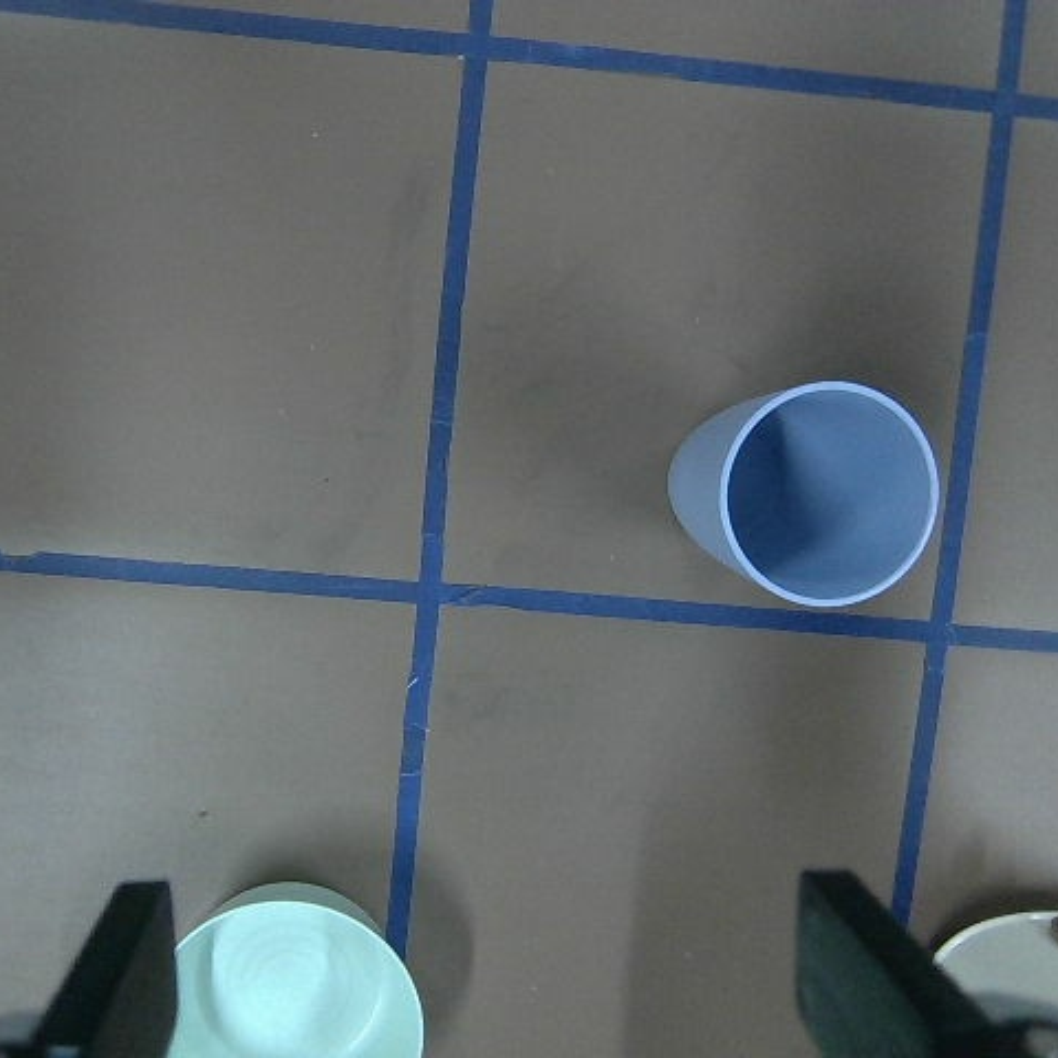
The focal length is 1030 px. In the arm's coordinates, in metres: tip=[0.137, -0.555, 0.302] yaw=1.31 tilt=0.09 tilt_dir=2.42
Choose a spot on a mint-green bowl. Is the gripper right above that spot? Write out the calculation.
Mint-green bowl: at (298, 981)
Going straight down, the gripper lands at: (405, 641)
Gap right in the image ~ -0.052 m
Gap up in the image ~ -0.156 m
Image right, in the arm's axes = (cos(yaw), sin(yaw)) = (cos(1.31), sin(1.31)) = (0.258, 0.966)
Image up, in the arm's axes = (-sin(yaw), cos(yaw)) = (-0.966, 0.258)
Move = gap right * image right + gap up * image up = -0.052 * (0.258, 0.966) + (-0.156) * (-0.966, 0.258) = (0.137, -0.090) m
New position = tip + move = (0.137, -0.555) + (0.137, -0.090) = (0.274, -0.645) m
Distance to move = sqrt(0.137**2 + (-0.090)**2) = 0.164 m
Lined up (within 0.02 m)? 0.164 >= 0.02, so no
